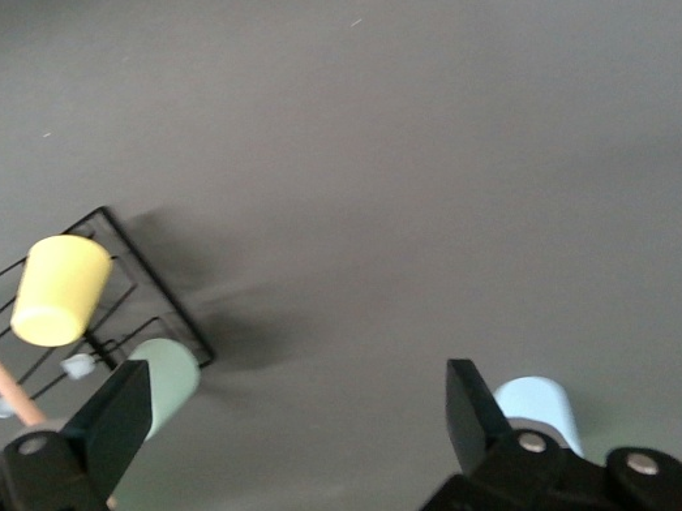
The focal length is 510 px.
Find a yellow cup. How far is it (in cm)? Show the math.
Position in the image: (67, 270)
Edge pixels: (41, 345), (78, 236)
Size in pixels = √((78 - 41)² + (345 - 236)²) = 115 px
Actual size ≈ 10.3 cm
Distance from the camera = focal length · actual size / size in pixels = 510 · 10.3 / 115 = 45.7 cm
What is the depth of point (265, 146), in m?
0.519
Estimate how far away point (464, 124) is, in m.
0.487
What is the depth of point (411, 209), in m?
0.520
